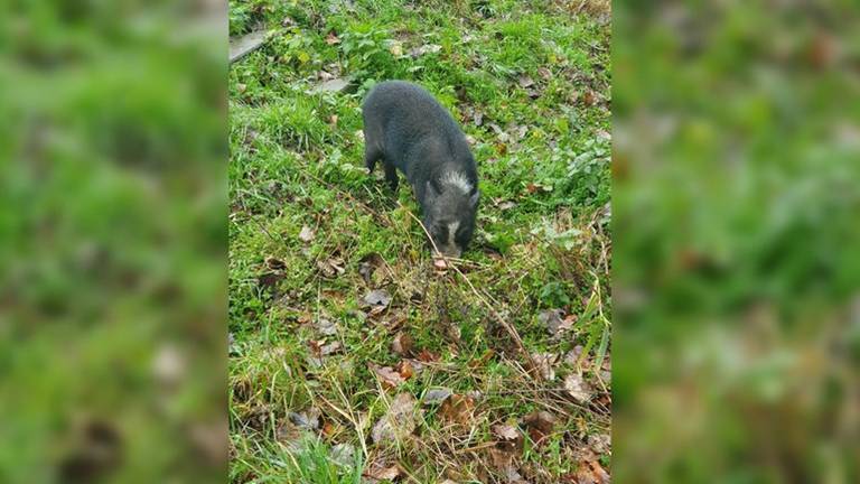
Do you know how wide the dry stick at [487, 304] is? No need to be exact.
About 1 cm, judging by the image.
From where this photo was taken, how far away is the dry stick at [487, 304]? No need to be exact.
That's 340 cm.
